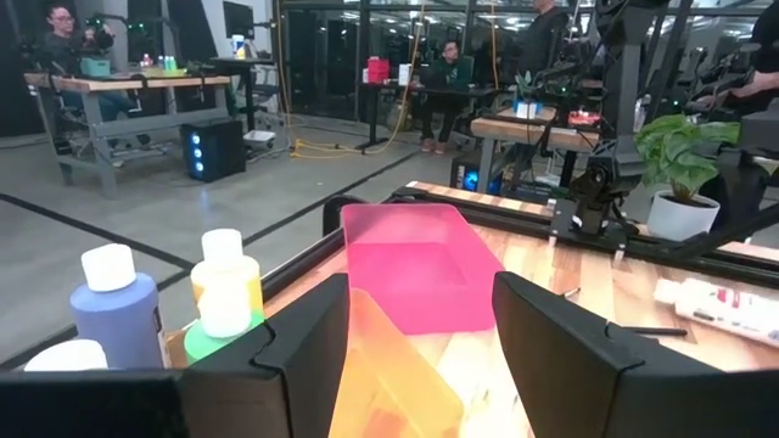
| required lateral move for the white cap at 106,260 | left |
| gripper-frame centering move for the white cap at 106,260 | 199 mm to the left, then 56 mm down |
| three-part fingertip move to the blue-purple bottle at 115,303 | 194 mm to the left, then 83 mm down, then 127 mm forward |
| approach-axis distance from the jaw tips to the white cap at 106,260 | 137 mm |
